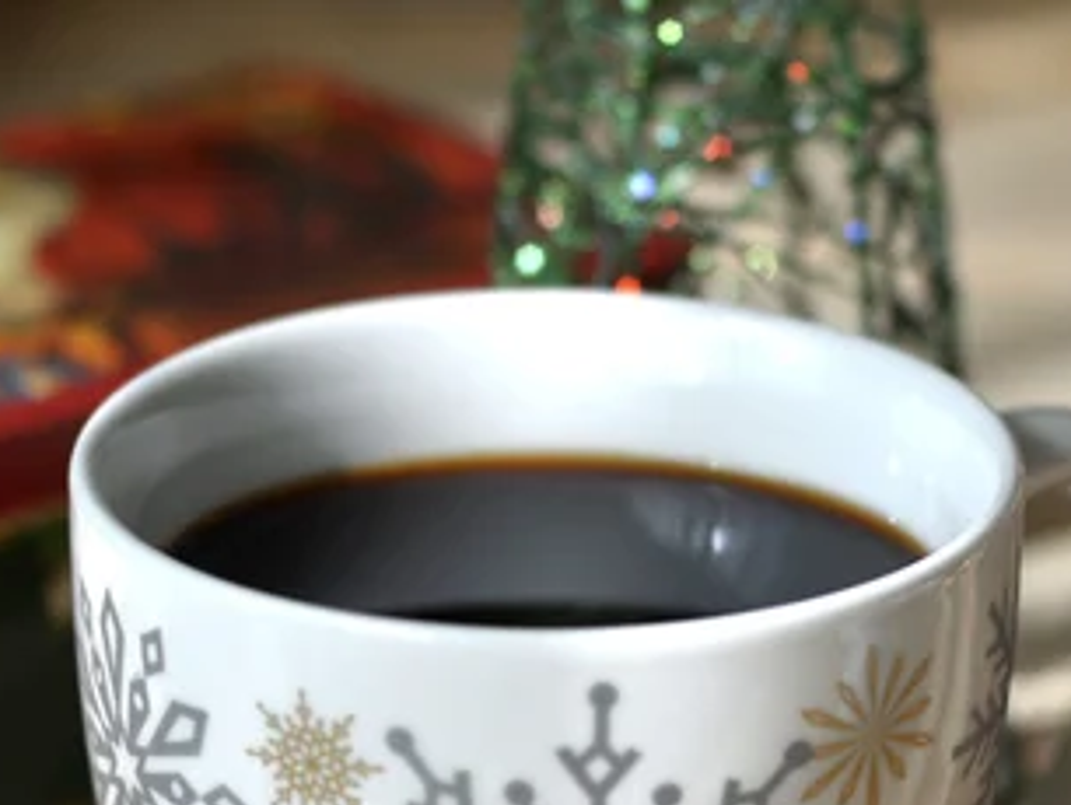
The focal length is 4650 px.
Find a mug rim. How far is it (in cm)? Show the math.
Location: (544, 302)
Edge pixels: (75, 449), (1020, 484)
Apparent size = √((1020 - 75)² + (484 - 449)²) = 946 px
Real size ≈ 9.0 cm
Depth = focal length · real size / apparent size = 4650 · 9.0 / 946 = 44.2 cm
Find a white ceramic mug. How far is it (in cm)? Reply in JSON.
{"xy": [579, 796], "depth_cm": 41.7}
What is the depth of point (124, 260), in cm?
57.9
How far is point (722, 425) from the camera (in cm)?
47.3
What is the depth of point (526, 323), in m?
0.473
